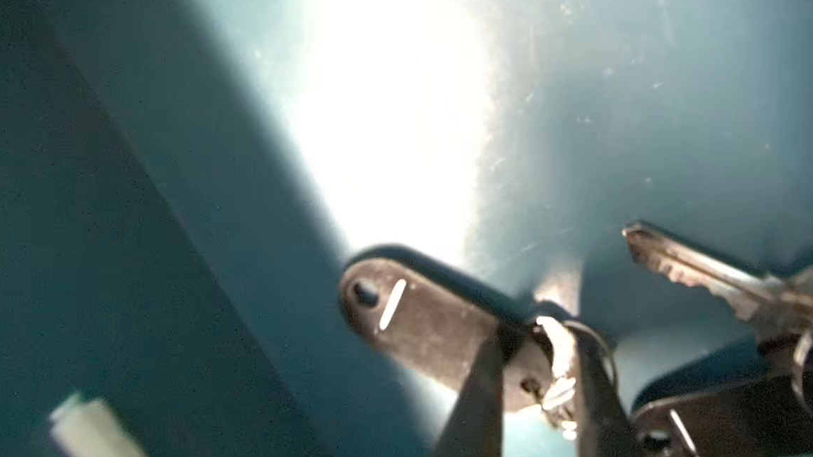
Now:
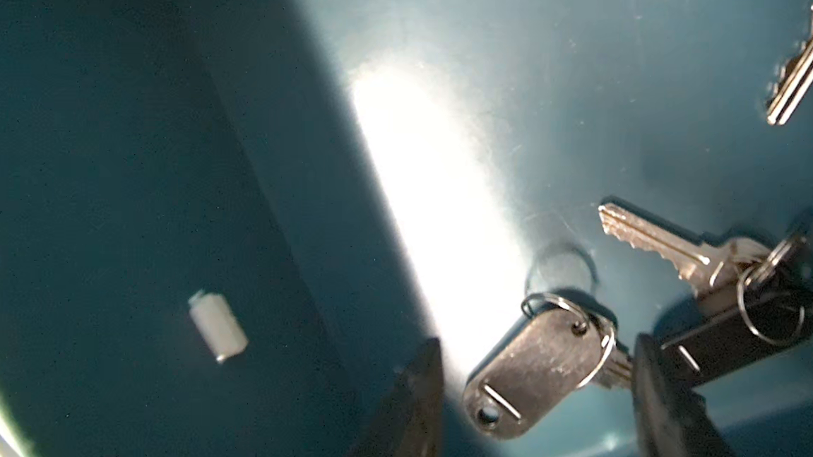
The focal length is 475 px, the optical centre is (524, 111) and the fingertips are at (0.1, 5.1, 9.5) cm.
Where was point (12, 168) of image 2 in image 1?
out of view
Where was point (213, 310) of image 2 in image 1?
[85, 423]
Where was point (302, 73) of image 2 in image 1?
[210, 83]
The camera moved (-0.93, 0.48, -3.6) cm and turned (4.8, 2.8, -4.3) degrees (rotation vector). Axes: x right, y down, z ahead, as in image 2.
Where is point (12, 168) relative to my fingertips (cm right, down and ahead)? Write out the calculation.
In image 1: out of view, so can't triangulate
Estimated depth ≈ 8.2 cm
Right of the camera = (x - centre x) * depth / focal length = (12 - 524) * 8.2 / 475 = -8.8 cm
Down from the camera = (y - centre y) * depth / focal length = (168 - 111) * 8.2 / 475 = 1.0 cm
From the fingertips = (right, down, depth) - fingertips = (-8.8, 1.0, 8.2) - (0.1, 5.1, 9.5) = (-8.9, -4.1, -1.3) cm
Between the fingers? no
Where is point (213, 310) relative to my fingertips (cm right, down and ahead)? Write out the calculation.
In image 1: (85, 423)
Lens distortion: small
Corrected for the turn = (85, 423) rotated by (-4.8, -2.8, 4.3) degrees = (-16, 462)
Parallax in x = -16 - 213 = -229 px
Pixels from centre = -16 - 524 = -540 px
Depth = (focal length * move right - pixels from centre * move ahead) / parallax = (475 * (-0.93) - (-540) * (-3.6)) / (-229) = (-441.75 - 1944) / (-229) = -2385.75 / (-229) = 10.4 cm
Right of the camera ≈ -6.8 cm
Down from the camera ≈ 4.1 cm
From the fingertips = (right, down, depth) - fingertips = (-6.8, 4.1, 10.4) - (0.1, 5.1, 9.5) = (-6.9, -1.0, 0.9) cm
Between the fingers? no
